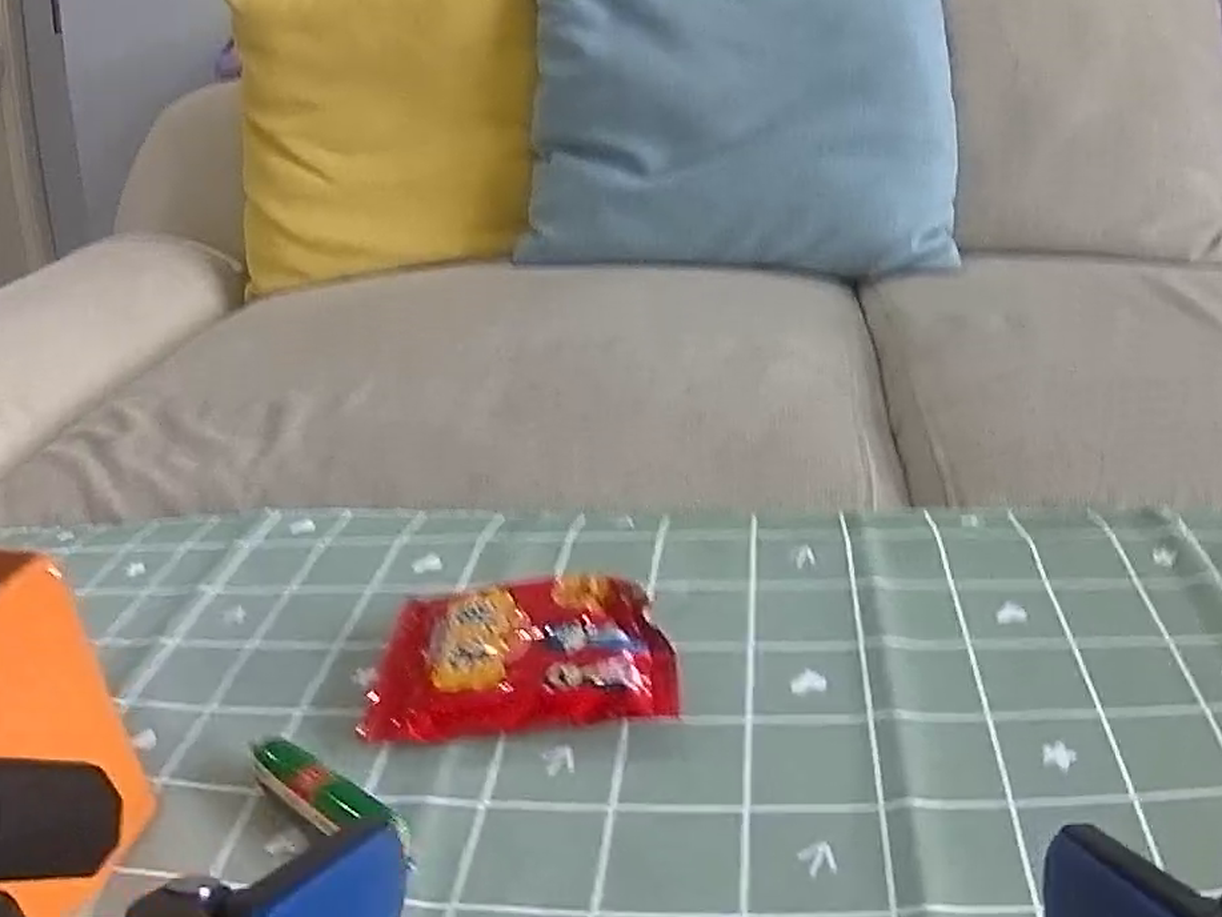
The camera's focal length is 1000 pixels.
> What's your best estimate of how long the red packet is?
[1] 496mm
[2] 121mm
[3] 245mm
2
> The green checked cloth or the red packet: which one is farther away from the camera?
[1] the red packet
[2] the green checked cloth
1
> Quick check: how far is the red packet at column 531, row 653 from the green checked cloth at column 797, row 876?
[1] 140mm
[2] 203mm
1
